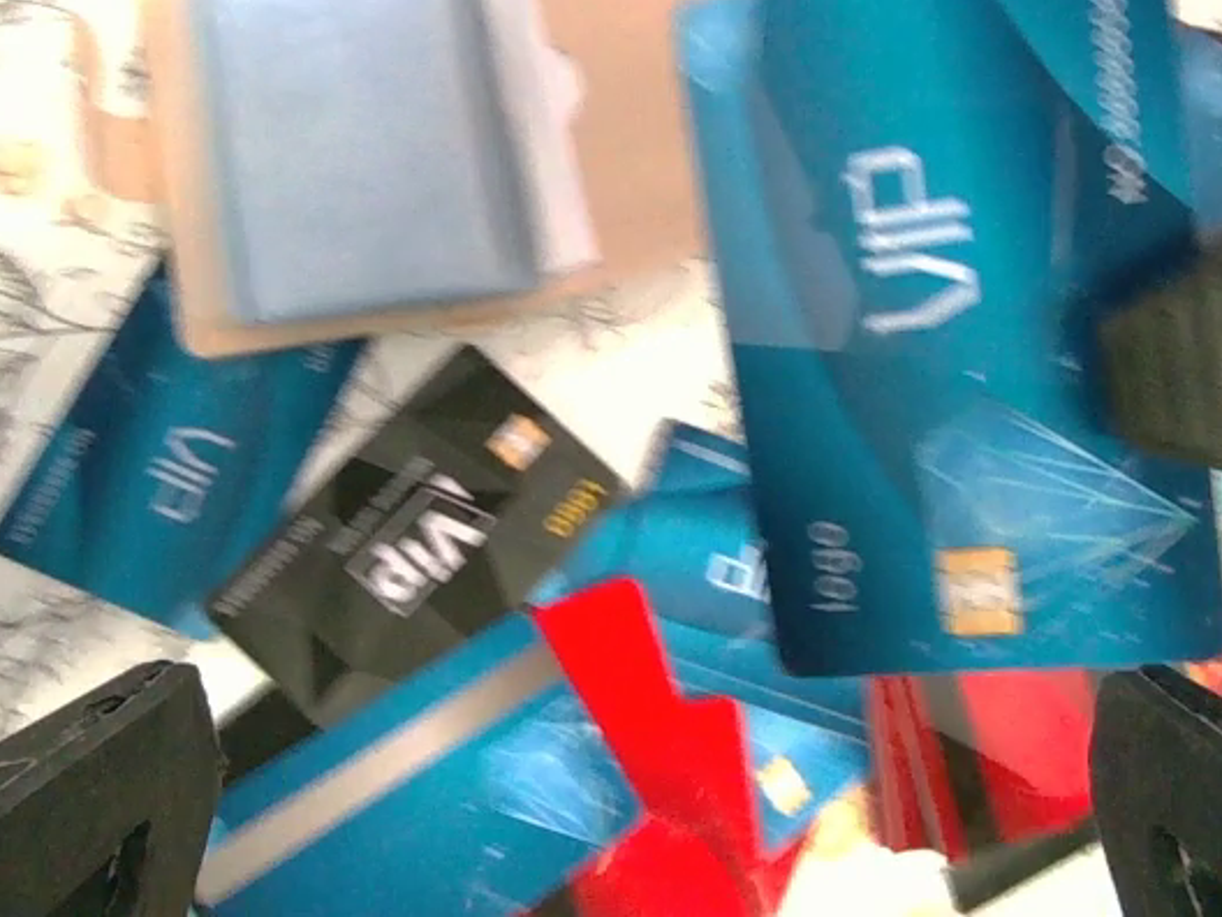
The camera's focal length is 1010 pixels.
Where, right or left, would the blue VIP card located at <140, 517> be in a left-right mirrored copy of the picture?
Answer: right
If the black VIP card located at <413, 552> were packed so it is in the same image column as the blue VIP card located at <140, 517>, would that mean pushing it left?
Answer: yes
